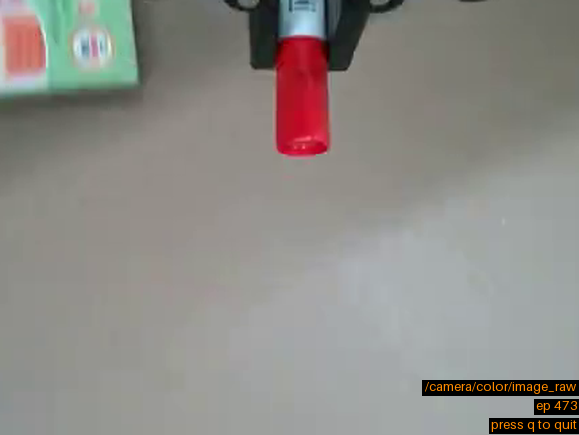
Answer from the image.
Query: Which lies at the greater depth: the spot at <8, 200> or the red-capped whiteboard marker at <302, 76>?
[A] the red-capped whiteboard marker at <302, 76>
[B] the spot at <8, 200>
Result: [B] the spot at <8, 200>
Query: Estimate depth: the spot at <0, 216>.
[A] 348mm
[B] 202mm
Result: [A] 348mm
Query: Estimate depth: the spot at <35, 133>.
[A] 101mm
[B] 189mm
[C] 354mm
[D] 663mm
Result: [C] 354mm
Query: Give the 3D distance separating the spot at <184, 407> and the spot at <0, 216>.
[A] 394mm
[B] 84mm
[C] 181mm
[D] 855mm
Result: [C] 181mm
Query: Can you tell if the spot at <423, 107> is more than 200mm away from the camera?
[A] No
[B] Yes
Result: [B] Yes
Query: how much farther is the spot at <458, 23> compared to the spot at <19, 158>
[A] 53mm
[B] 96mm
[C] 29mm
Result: [A] 53mm
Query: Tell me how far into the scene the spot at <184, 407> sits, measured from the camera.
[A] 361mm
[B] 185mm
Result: [A] 361mm
